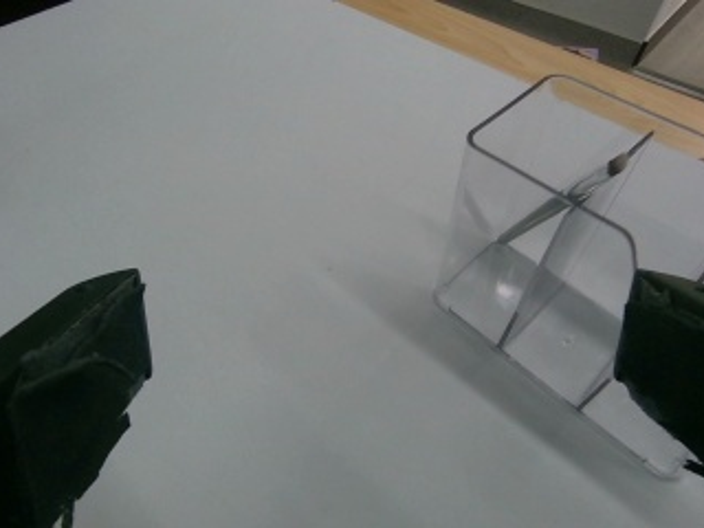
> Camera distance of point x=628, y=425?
Around 0.208 m
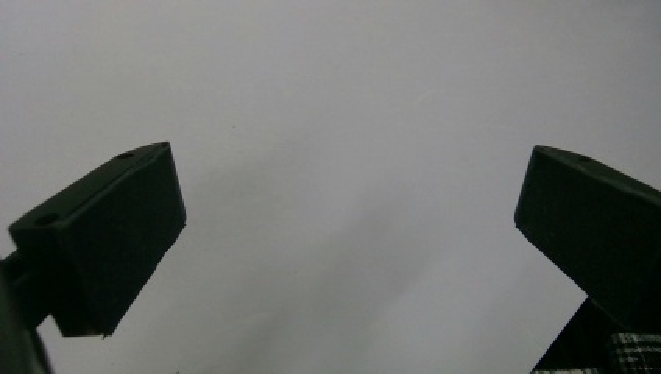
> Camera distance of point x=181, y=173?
Around 0.194 m
